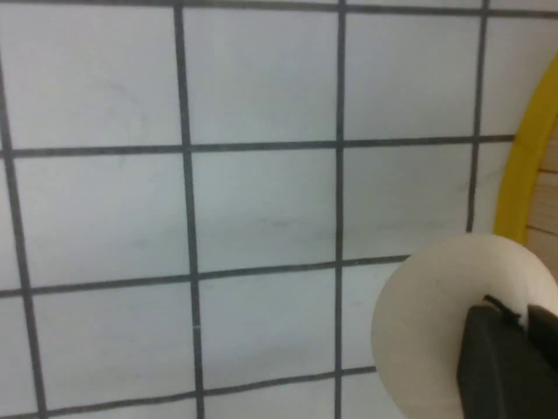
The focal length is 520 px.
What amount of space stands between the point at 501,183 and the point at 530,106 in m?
0.03

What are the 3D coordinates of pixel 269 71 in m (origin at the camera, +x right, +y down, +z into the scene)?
(-0.003, -0.040, 0.153)

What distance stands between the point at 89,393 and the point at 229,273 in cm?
5.6

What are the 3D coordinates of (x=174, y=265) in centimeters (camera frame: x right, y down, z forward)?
(-3.2, 1.7, 16.0)

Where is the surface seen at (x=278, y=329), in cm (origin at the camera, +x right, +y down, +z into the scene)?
(0.0, 3.9, 17.1)

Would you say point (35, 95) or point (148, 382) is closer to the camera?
point (35, 95)

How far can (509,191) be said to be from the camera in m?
0.17

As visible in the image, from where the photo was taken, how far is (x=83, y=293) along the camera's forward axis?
0.513 ft

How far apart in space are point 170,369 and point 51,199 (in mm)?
63

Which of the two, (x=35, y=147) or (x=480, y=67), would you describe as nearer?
(x=35, y=147)

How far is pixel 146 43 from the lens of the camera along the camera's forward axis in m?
0.14

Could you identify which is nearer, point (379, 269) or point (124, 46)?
point (124, 46)

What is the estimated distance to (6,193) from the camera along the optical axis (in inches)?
5.77

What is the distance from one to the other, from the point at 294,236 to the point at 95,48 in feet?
0.26

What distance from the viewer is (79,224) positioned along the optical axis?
15.2 centimetres

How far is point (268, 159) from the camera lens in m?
0.16

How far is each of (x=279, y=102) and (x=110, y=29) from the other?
0.163ft

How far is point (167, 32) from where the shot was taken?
0.15 meters

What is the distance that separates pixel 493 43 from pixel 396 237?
69 mm

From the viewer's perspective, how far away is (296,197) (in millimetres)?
163

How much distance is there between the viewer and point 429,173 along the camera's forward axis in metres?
0.17
